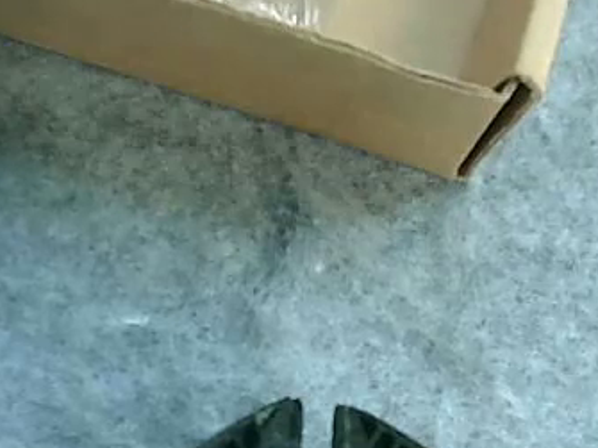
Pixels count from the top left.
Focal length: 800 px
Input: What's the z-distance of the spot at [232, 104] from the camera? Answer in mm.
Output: 166
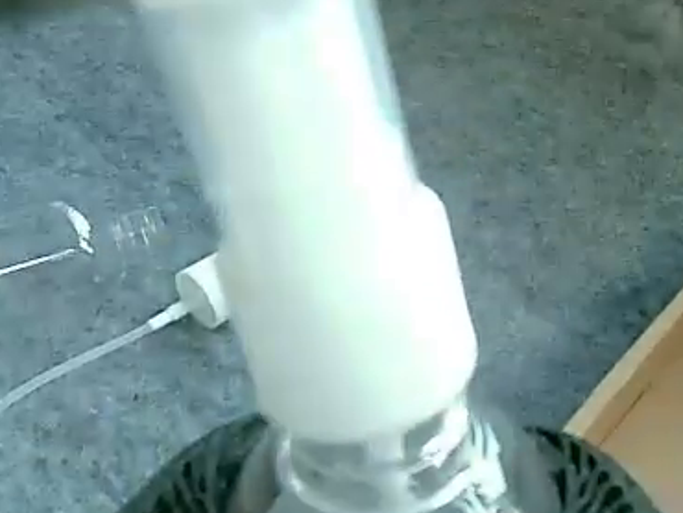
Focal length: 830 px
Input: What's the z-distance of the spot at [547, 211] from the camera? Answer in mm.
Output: 332
